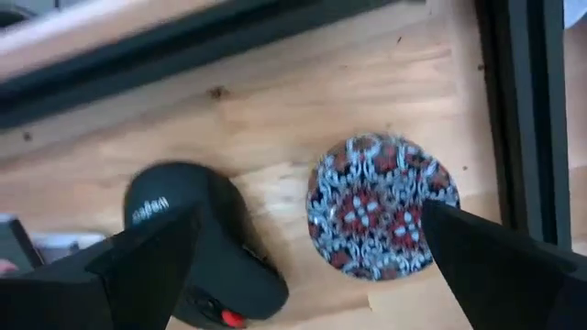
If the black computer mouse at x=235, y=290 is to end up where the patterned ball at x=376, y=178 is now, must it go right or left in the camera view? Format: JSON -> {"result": "right"}
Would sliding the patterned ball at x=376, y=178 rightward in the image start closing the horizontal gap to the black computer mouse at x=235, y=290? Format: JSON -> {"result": "no"}
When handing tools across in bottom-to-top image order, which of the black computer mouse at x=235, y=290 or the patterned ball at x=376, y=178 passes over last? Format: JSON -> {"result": "the patterned ball"}
